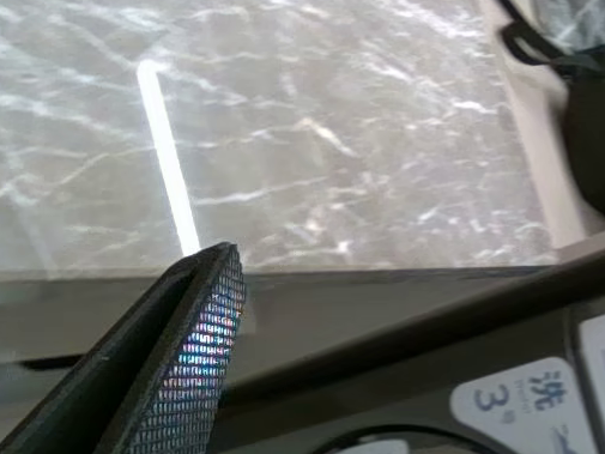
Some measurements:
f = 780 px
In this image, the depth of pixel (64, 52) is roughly 39.8 cm.
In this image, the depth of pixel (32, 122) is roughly 36.9 cm.
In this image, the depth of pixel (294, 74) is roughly 52.5 cm.
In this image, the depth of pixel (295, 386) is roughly 97.5 cm.
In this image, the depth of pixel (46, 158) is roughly 36.7 cm.
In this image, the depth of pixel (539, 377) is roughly 73.0 cm.
